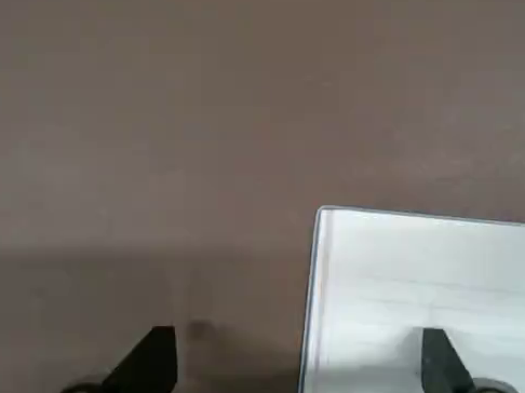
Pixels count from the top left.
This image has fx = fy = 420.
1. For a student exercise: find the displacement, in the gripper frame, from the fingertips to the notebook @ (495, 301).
0.069 metres to the right, 0.015 metres up and 0.006 metres back
